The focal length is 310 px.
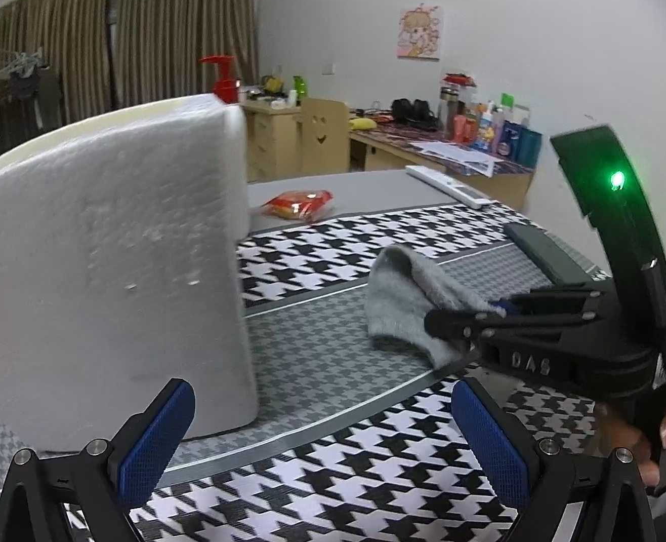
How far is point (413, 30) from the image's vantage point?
3.999 feet

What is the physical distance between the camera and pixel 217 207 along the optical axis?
0.086m

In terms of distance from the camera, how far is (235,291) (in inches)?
4.19

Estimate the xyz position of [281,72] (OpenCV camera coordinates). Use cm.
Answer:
(-49.3, -198.7, 262.0)

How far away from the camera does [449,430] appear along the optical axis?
166mm

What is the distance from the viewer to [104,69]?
215.2cm

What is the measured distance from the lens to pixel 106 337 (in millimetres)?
91

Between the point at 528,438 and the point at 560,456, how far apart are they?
0.041 feet

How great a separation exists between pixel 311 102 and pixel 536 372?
127.5 centimetres

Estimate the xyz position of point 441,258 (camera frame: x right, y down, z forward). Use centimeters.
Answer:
(12.0, -1.5, 33.4)

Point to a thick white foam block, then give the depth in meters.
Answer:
(87,261), 0.074 meters

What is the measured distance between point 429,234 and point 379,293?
0.196 meters

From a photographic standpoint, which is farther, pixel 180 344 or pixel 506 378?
pixel 506 378

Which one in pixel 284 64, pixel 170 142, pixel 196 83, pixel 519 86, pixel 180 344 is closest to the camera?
pixel 170 142

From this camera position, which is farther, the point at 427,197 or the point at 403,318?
the point at 427,197

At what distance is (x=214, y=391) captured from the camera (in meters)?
0.130

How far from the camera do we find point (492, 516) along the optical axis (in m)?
0.116

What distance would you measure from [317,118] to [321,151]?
139 millimetres
